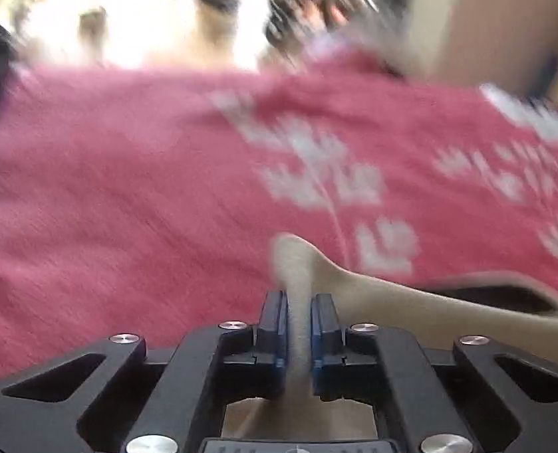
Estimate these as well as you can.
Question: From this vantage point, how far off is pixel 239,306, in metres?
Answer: Approximately 0.218 metres

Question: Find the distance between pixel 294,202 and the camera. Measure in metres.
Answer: Approximately 0.275 metres

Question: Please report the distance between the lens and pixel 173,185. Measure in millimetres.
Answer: Approximately 270 millimetres

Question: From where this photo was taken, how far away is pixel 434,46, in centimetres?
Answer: Approximately 142.7 centimetres

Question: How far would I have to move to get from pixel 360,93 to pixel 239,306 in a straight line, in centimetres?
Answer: Approximately 24.4 centimetres

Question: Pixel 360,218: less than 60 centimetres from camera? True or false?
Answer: True

